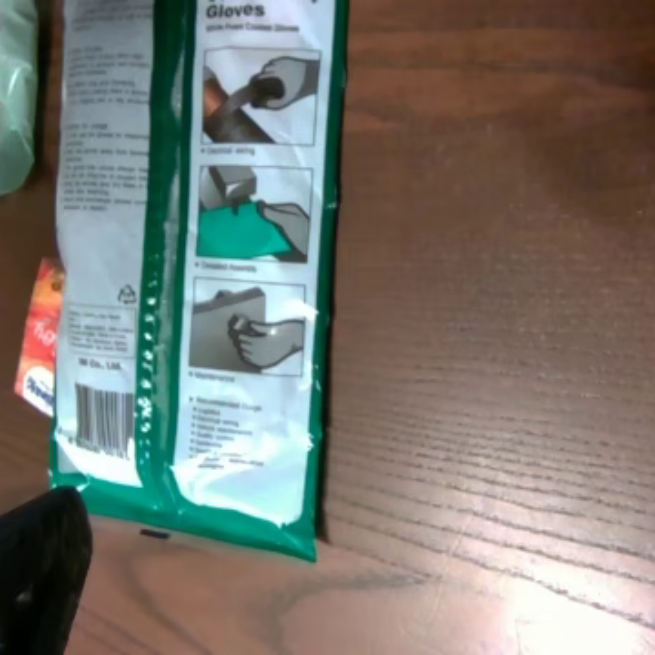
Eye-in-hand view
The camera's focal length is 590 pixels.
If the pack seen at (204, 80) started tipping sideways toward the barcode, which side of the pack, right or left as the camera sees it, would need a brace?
Left.
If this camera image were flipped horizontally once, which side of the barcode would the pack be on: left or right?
Left.
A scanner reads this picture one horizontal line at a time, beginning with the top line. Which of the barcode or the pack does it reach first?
The pack.
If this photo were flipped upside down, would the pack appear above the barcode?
No.
